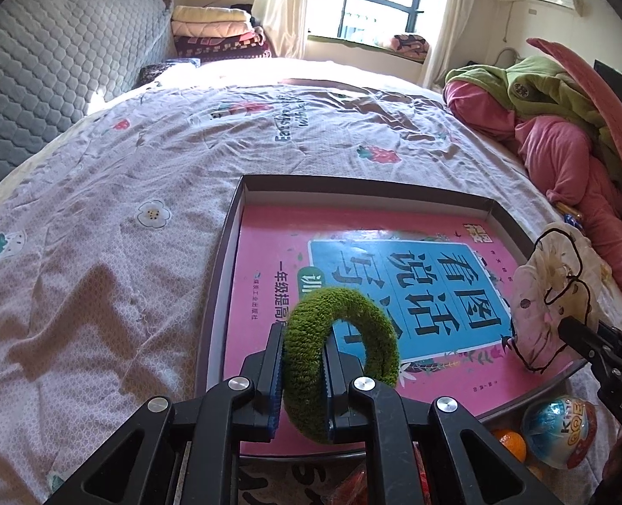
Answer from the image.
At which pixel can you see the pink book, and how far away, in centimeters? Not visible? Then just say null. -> (352, 261), 21.3 cm
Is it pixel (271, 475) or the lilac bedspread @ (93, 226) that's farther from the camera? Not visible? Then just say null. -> lilac bedspread @ (93, 226)
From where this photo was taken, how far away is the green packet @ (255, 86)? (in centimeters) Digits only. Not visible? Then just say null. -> null
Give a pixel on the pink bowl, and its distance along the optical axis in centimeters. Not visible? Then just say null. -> null
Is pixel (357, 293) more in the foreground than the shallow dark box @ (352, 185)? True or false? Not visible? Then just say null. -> True.
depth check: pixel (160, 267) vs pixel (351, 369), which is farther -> pixel (160, 267)
